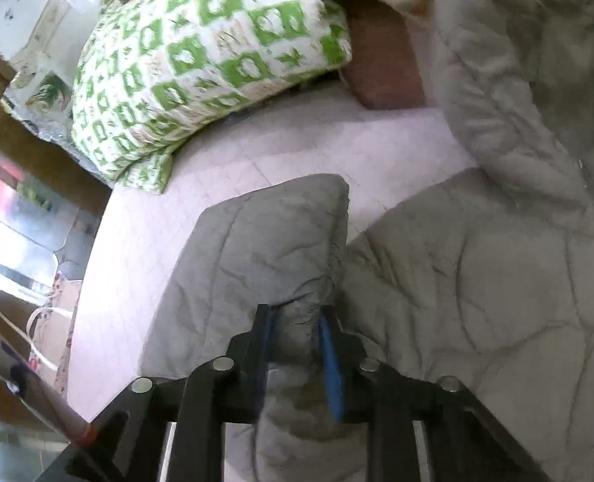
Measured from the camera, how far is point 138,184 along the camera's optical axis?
400mm

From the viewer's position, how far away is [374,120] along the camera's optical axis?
295mm

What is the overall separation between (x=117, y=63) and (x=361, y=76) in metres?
0.315

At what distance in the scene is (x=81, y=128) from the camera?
33.2 cm

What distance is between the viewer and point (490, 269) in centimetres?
14.6

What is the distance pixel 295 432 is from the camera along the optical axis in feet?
0.369

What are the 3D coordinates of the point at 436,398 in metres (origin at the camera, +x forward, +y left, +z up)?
(0.062, -0.041, -0.046)

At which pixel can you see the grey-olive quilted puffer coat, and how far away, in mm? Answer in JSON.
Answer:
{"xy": [493, 291], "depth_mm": 140}

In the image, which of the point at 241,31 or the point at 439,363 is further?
the point at 241,31

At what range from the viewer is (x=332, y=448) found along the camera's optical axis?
10.9 cm

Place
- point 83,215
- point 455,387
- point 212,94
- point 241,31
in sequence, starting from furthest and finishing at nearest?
point 83,215
point 212,94
point 241,31
point 455,387

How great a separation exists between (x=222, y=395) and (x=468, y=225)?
186mm

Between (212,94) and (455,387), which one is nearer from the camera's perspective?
(455,387)

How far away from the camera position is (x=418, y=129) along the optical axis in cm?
26.6

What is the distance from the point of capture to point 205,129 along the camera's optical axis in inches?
15.30

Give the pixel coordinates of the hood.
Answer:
[528, 51]

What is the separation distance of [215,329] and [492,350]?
0.549ft

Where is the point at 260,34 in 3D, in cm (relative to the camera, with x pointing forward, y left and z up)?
(17.7, 3.1, 17.6)

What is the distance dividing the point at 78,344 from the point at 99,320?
0.099 m
